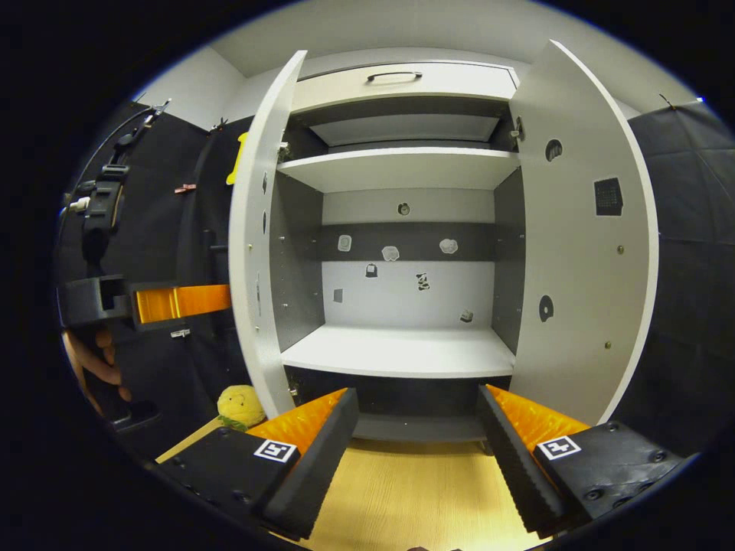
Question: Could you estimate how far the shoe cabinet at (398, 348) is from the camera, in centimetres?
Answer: 51.5 centimetres

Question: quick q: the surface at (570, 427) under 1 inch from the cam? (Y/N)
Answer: N

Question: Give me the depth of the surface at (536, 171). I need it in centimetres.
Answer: 27.4 centimetres

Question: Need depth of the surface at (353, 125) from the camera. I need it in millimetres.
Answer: 559 millimetres

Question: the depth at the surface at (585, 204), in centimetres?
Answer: 16.8 centimetres

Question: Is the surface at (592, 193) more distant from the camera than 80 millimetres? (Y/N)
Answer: Y

